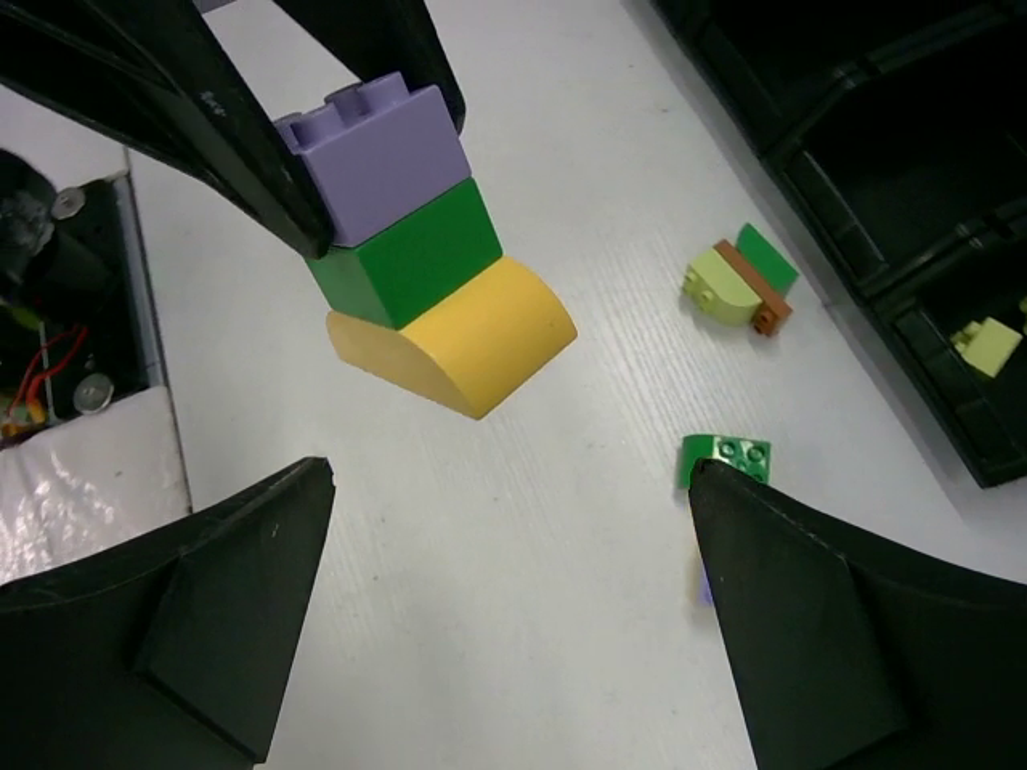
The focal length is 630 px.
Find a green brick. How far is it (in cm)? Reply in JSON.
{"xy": [382, 281], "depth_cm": 12.6}
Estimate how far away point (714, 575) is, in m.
0.130
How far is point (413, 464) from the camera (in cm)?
40.9
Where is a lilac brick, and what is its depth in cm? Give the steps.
Location: (379, 151)
Edges: (347, 88), (411, 212)
Apparent span = sqrt((411 - 347)**2 + (212 - 88)**2) = 140 px
Physical span ~ 2.5 cm
Distance from the camera = focal length * physical span / apparent span = 630 * 2.5 / 140 = 11.2 cm
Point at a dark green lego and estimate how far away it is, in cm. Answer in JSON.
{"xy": [743, 453], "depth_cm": 35.6}
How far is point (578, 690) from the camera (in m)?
0.354
